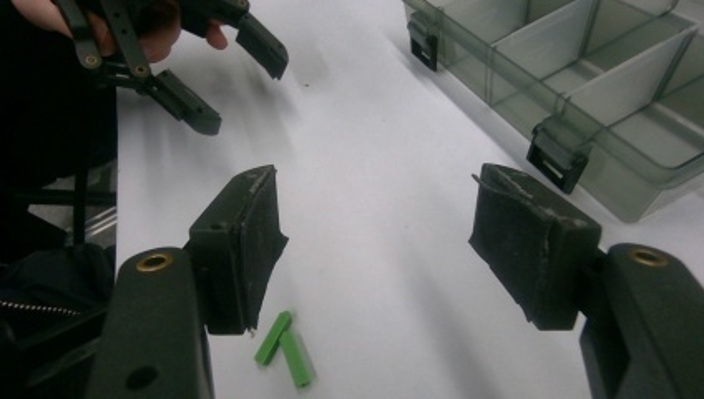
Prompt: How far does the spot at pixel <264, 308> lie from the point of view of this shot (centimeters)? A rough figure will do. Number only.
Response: 18

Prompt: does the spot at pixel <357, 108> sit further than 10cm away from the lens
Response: Yes

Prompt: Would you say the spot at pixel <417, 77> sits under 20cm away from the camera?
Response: No

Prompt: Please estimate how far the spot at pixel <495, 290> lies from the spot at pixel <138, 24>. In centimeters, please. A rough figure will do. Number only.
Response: 27

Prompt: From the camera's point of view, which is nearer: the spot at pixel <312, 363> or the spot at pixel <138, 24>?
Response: spot at pixel <312, 363>

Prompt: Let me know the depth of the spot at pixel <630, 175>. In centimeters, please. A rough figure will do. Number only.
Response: 13

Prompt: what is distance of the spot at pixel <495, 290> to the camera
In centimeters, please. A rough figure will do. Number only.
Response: 16

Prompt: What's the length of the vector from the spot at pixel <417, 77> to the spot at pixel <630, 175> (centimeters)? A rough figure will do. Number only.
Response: 15

